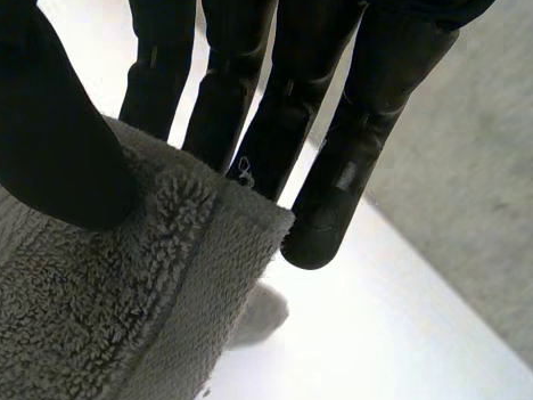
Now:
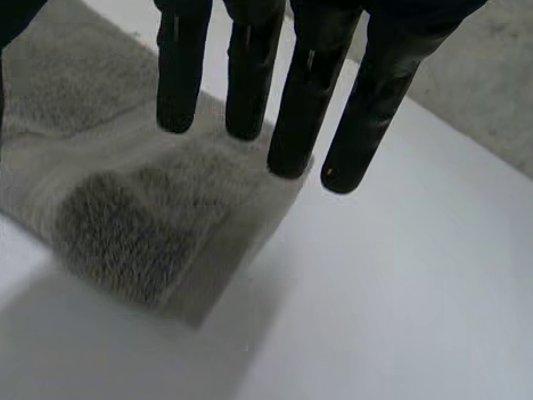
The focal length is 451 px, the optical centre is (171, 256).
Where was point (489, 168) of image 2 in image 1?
[473, 334]
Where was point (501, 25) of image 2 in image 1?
[504, 203]
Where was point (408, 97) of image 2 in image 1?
[409, 245]
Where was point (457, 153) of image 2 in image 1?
[446, 314]
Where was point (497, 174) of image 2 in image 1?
[480, 343]
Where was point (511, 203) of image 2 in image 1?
[489, 379]
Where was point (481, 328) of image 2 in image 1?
out of view
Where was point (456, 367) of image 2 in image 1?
out of view
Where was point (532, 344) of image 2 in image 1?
out of view
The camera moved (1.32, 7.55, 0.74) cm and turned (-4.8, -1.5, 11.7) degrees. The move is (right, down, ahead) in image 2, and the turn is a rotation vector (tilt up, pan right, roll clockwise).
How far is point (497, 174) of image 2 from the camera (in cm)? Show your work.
In image 1: (480, 343)
Lens distortion: small
With the camera's turn undone = (480, 343) rotated by (4.8, 1.5, -11.7) degrees = (503, 240)
Parallax in y = 240 - 174 = 66 px
Pixels from centre = 240 - 256 = -16 px
Depth = (focal length * move down - pixels from centre * move ahead) / parallax = (451 * 7.55 - (-16) * 0.74) / 66 = (3405.05 - (-11.84)) / 66 = 3416.89 / 66 = 51.8 cm
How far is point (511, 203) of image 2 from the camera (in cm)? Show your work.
In image 1: (489, 379)
Lens distortion: too large to triangulate
Depth by eye ≈ 46.6 cm
